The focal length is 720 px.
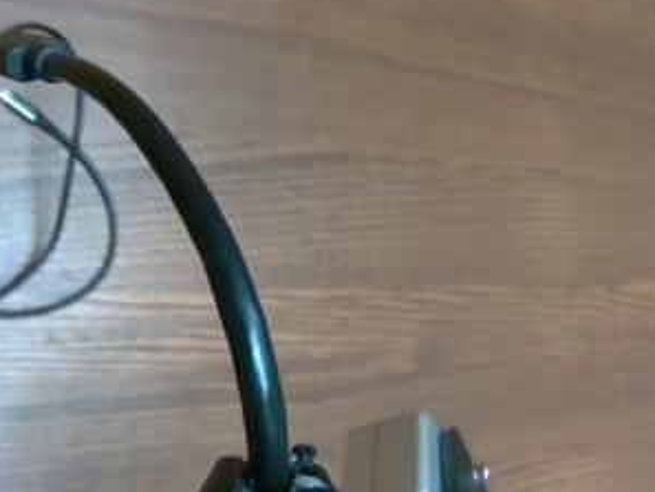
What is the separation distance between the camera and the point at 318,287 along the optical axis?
0.59 m

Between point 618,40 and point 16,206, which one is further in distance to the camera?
point 618,40

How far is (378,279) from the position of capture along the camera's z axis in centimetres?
62.7

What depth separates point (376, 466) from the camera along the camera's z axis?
0.618 feet

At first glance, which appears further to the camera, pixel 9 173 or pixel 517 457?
pixel 517 457

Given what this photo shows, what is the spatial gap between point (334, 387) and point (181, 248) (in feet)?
0.57

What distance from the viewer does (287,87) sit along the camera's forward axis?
0.59 m

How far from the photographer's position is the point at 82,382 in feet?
1.57

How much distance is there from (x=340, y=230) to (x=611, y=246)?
14.24 inches

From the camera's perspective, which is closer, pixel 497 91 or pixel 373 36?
pixel 373 36

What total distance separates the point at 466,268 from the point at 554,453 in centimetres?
21.1

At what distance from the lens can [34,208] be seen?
1.550 ft

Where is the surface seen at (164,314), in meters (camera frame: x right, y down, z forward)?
(-0.120, 0.050, 0.516)

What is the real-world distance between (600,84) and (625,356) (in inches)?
11.94

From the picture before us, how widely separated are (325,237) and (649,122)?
1.607ft

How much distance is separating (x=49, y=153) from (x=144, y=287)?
115 millimetres

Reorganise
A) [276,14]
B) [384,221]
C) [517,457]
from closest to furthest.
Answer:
1. [276,14]
2. [384,221]
3. [517,457]

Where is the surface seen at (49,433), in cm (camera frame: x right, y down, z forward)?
(-18.5, 12.4, 46.4)

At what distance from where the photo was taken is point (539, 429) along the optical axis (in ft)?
2.35

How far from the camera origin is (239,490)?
0.270 feet

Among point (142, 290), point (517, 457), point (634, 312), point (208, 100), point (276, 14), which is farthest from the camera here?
point (634, 312)

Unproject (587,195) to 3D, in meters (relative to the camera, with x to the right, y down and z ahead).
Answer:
(0.280, -0.055, 0.795)

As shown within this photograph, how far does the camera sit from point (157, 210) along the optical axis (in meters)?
0.52
